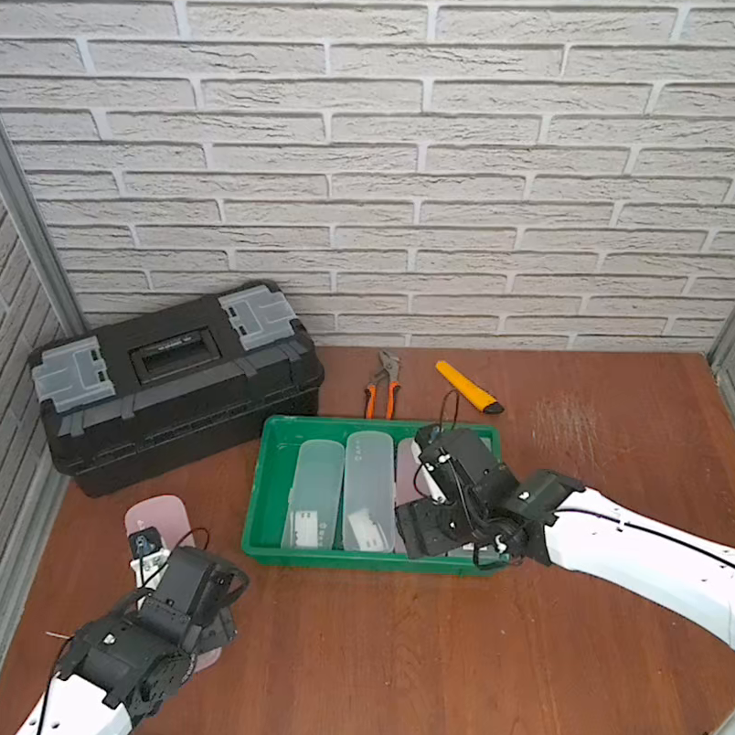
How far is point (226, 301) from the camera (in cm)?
106.0
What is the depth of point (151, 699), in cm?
54.2
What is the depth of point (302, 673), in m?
0.872
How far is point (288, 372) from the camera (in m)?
1.004
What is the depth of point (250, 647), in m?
0.895
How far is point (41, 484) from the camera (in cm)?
110.5
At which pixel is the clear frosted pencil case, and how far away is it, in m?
(310, 522), 0.984 m
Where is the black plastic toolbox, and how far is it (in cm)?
(114, 400), 92.8 cm
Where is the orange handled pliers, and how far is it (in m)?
(391, 364), 1.205 m
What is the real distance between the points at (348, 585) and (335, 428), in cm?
25.1
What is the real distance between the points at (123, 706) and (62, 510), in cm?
58.7
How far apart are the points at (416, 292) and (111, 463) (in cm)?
58.1
